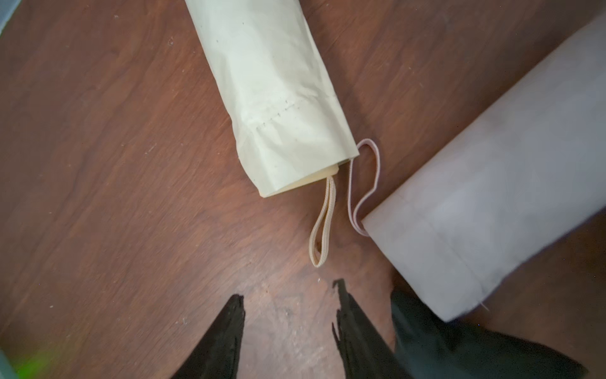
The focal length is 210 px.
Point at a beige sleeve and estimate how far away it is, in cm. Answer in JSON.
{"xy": [272, 92], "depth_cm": 11.6}
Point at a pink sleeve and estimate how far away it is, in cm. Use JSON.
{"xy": [485, 183], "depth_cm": 10.0}
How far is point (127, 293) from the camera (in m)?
0.179
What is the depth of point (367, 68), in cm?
14.3
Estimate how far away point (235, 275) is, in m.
0.162
